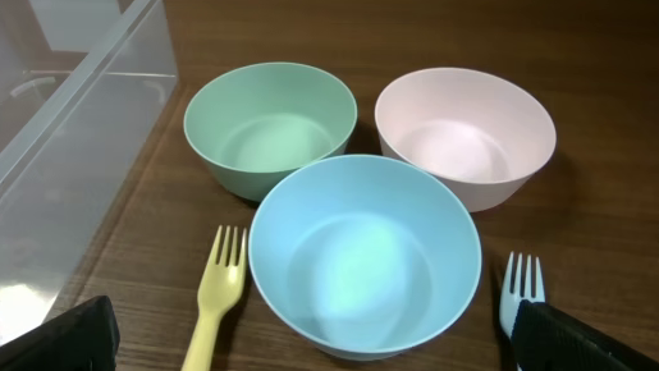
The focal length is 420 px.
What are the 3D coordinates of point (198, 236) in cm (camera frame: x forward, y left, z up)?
(27.4, 8.6, -3.3)

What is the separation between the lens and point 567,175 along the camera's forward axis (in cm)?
31.0

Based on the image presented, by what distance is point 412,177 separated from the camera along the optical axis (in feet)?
0.822

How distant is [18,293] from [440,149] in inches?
11.19

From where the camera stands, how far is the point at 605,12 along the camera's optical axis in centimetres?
48.3

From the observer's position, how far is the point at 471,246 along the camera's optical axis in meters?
0.217

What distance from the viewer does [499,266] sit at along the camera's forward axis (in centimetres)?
26.0

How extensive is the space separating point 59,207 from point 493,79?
300 mm

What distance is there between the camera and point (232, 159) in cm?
32.1

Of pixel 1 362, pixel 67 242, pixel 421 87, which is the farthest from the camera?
pixel 421 87

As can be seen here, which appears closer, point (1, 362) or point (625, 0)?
point (1, 362)

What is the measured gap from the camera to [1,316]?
207 mm

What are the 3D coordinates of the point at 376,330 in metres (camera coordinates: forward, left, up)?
(0.231, -0.026, -0.079)

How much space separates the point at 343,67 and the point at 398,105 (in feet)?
0.368

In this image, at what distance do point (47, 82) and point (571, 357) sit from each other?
460 millimetres

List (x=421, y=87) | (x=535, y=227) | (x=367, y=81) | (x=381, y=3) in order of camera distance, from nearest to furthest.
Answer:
(x=535, y=227) → (x=421, y=87) → (x=367, y=81) → (x=381, y=3)

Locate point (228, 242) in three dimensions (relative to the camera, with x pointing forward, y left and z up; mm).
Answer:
(259, 63, -35)

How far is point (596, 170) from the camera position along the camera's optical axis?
1.028 feet

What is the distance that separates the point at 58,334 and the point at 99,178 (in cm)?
22.5

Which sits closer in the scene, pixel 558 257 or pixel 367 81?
pixel 558 257

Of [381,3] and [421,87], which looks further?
[381,3]

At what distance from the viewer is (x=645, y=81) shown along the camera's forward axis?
0.390m

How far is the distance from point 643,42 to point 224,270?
0.486m
